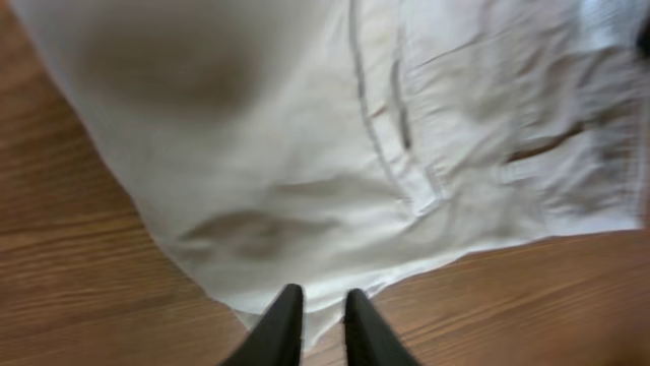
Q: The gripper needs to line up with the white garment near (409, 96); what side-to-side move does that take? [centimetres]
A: 5.0 centimetres right or so.
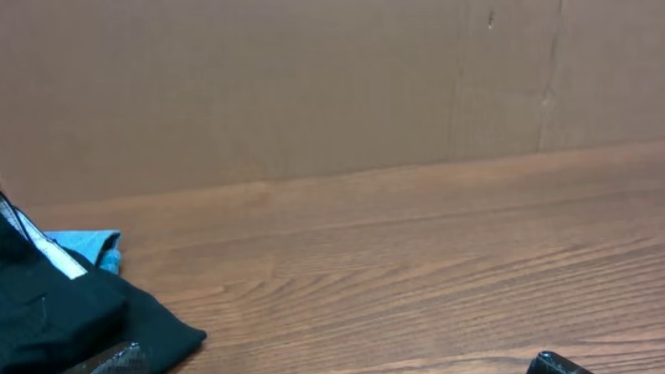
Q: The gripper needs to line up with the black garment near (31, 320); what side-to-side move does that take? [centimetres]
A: 20.5 centimetres left or so.
